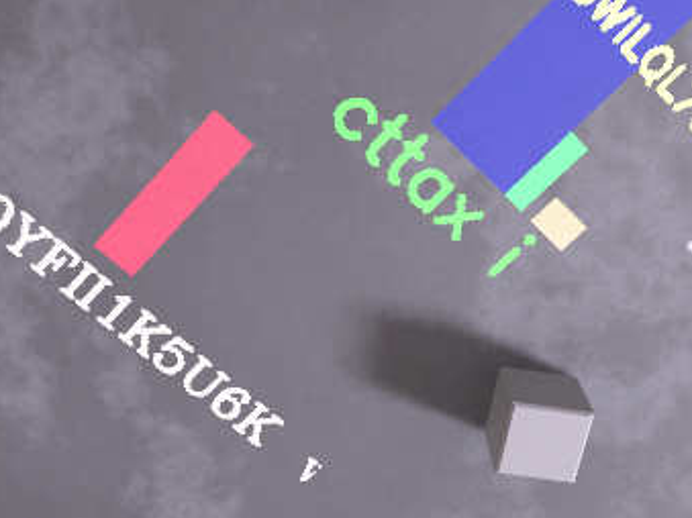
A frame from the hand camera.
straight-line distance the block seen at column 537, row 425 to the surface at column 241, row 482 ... 7.3 cm
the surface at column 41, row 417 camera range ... 20.8 cm
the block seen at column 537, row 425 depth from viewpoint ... 18.8 cm
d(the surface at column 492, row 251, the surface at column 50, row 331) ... 10.0 cm
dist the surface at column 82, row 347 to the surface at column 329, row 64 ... 8.4 cm
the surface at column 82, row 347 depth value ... 20.2 cm
